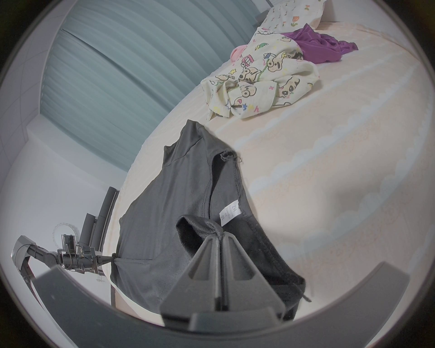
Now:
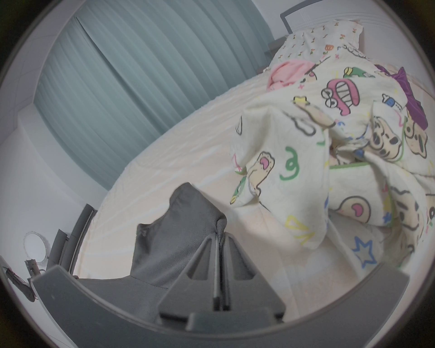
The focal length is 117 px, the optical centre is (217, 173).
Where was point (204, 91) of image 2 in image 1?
[200, 68]
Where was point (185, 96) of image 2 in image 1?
[184, 75]
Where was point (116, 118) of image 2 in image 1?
[126, 105]
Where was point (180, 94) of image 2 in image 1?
[180, 74]
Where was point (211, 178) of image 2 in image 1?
[201, 116]
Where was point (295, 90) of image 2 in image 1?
[231, 67]
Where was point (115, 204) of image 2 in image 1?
[142, 163]
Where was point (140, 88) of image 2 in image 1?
[143, 74]
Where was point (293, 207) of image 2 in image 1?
[214, 104]
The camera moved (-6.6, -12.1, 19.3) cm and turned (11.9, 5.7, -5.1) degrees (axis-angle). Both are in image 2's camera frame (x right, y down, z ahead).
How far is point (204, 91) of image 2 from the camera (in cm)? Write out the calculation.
Match in image 1: (200, 68)
Lens distortion: too large to triangulate
Depth by eye ≈ 104.3 cm
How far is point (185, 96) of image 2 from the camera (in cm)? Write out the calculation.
Match in image 1: (184, 75)
Lens distortion: too large to triangulate
Depth by eye ≈ 105.2 cm
